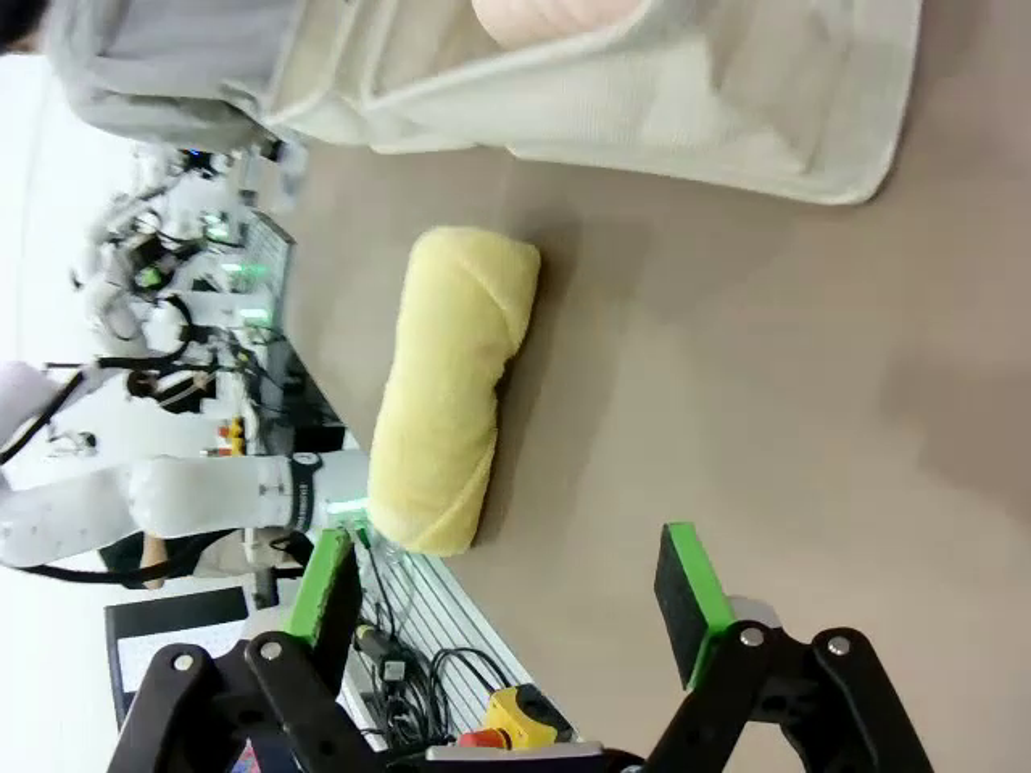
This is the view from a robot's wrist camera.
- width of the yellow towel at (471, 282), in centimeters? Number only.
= 6.8
